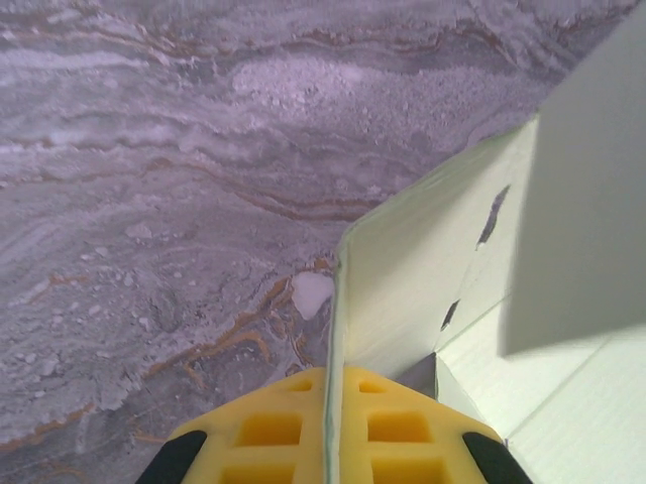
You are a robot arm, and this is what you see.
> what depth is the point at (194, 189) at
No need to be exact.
Approximately 17 cm.
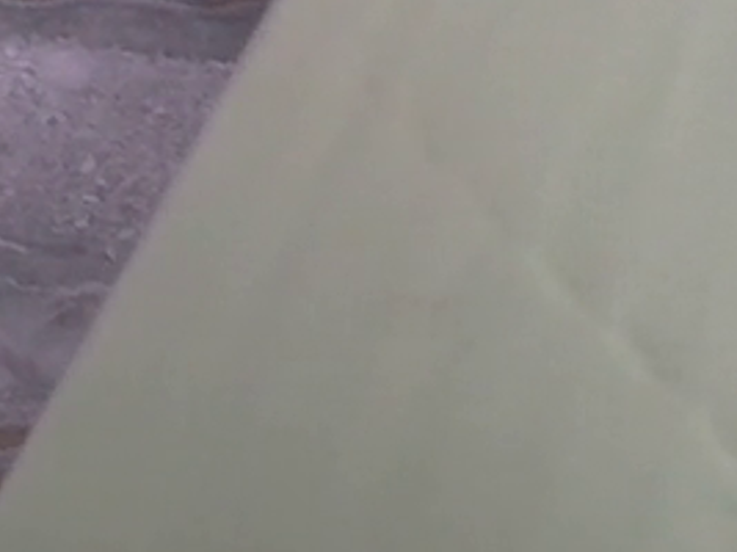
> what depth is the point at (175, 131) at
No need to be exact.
Approximately 21 cm.
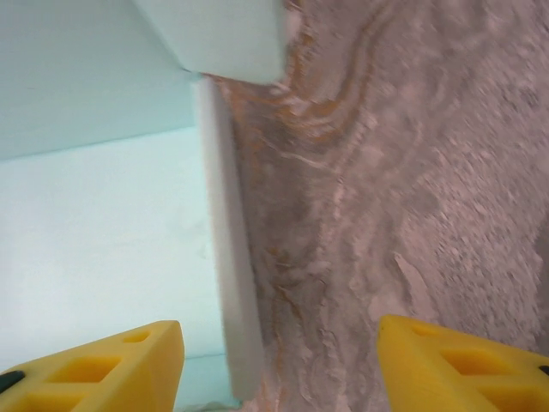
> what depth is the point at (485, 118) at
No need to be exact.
Approximately 14 cm.
